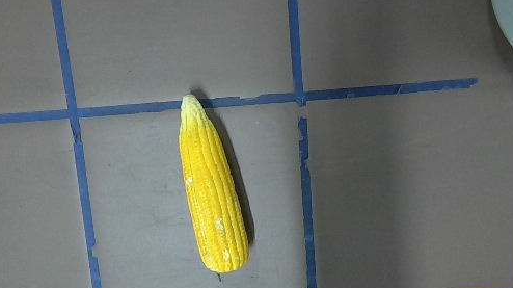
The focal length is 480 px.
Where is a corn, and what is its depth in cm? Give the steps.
Location: (221, 238)
Endpoints: (189, 94), (228, 271)
Size in the image = sqrt((228 - 189)^2 + (271 - 94)^2) = 181 px
Real size: about 19.1 cm
Depth = focal length * real size / size in the image = 480 * 19.1 / 181 = 50.7 cm
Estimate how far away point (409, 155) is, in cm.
51.2
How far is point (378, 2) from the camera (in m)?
0.484
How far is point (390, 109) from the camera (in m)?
0.503
